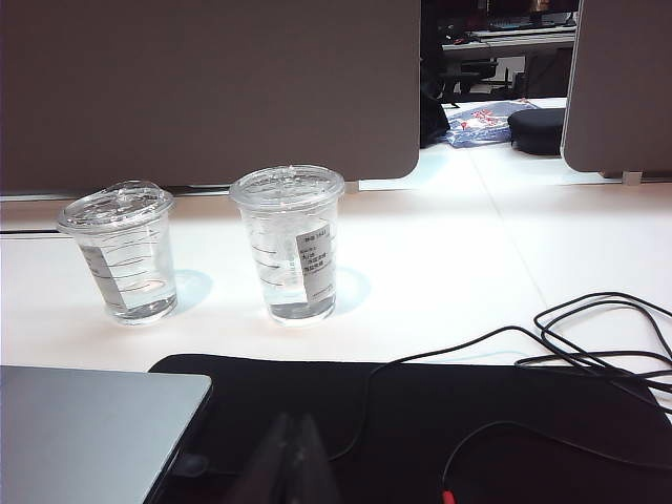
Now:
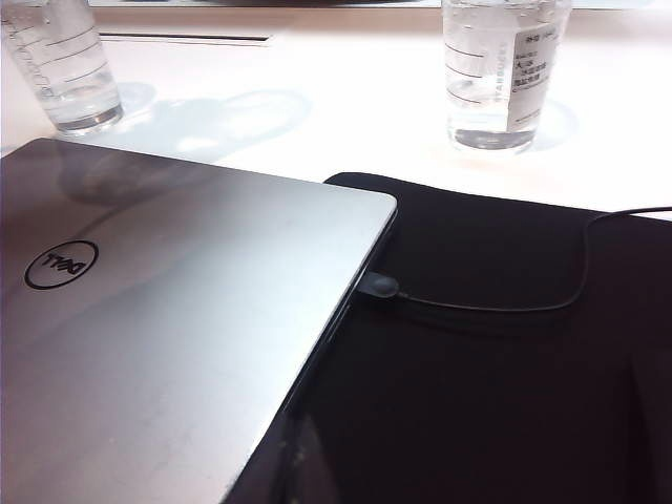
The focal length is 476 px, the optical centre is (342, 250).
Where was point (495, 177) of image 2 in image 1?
[304, 343]
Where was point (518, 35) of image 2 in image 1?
[298, 237]
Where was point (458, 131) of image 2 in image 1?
[274, 306]
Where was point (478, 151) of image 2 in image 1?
[293, 321]
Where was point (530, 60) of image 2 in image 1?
[312, 253]
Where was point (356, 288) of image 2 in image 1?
[169, 471]
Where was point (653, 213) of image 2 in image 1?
[419, 359]
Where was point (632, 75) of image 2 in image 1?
[412, 242]
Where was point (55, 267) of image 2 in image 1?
out of view
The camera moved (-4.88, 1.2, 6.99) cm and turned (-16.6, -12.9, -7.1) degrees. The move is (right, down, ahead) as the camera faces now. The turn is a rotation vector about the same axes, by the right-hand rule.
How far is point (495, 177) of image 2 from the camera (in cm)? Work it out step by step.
Match in image 1: (304, 343)
Lens distortion: small
With the camera's turn undone = (304, 343) rotated by (16.6, 12.9, 7.1) degrees = (409, 205)
Parallax in x = 409 − 495 = -86 px
Pixels from centre = 409 − 342 = 67 px
Depth = (focal length × move right − pixels from centre × move ahead) / parallax = (476 × (-4.88) − 67 × 6.99) / (-86) = (-2322.88 − 468.33) / (-86) = -2791.21 / (-86) = 32.5 cm
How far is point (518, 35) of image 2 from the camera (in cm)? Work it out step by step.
Match in image 1: (298, 237)
Lens distortion: small
With the camera's turn undone = (298, 237) rotated by (16.6, 12.9, 7.1) degrees = (418, 94)
Parallax in x = 418 − 518 = -100 px
Pixels from centre = 418 − 342 = 76 px
Depth = (focal length × move right − pixels from centre × move ahead) / parallax = (476 × (-4.88) − 76 × 6.99) / (-100) = (-2322.88 − 531.24) / (-100) = -2854.12 / (-100) = 28.5 cm
